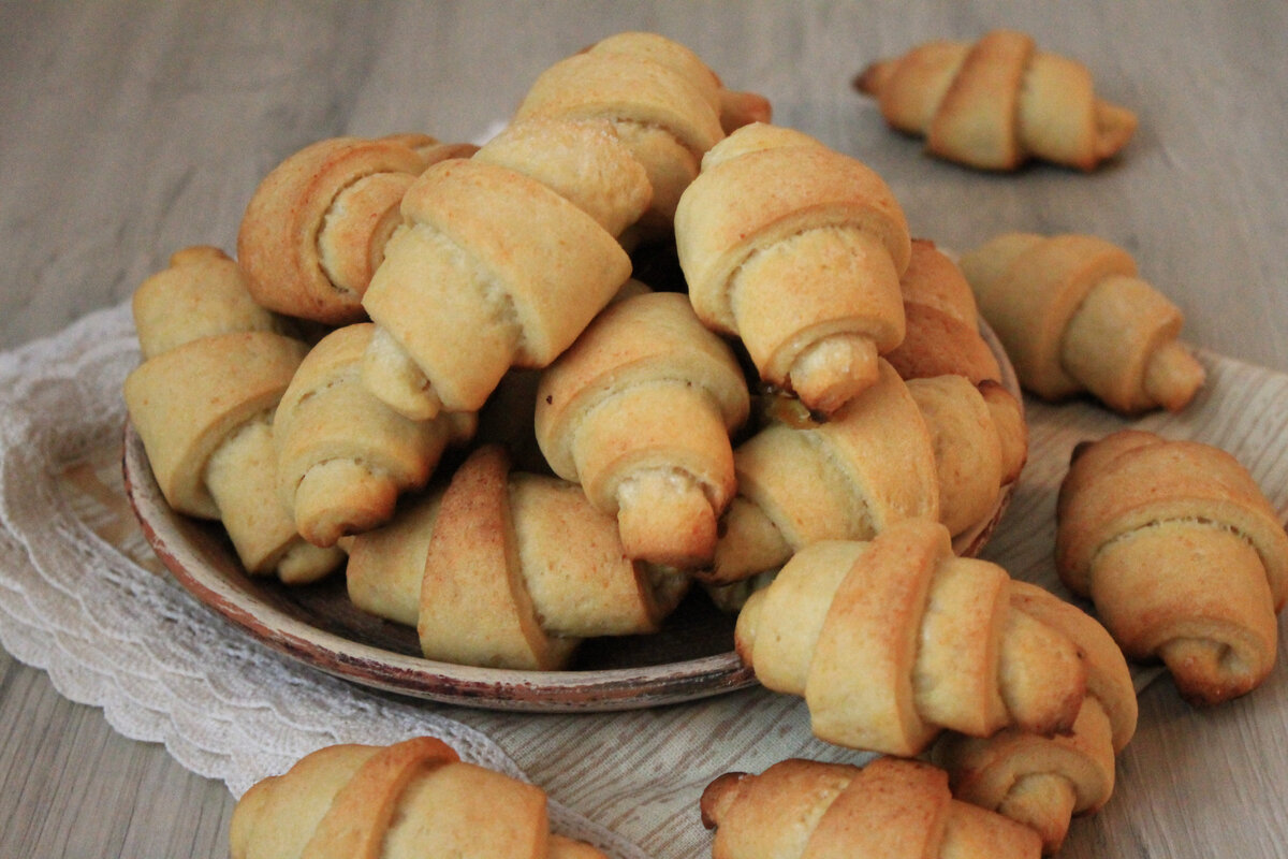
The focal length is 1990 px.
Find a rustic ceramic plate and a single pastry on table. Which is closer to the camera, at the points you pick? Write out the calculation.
Rustic ceramic plate: at (399, 658), depth ≈ 48.8 cm
Single pastry on table: at (907, 643), depth ≈ 43.1 cm
Compare the depths: 43.1 < 48.8
Closer to the camera: single pastry on table
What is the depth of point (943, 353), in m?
0.546
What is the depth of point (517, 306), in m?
0.482
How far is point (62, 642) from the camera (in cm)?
55.6
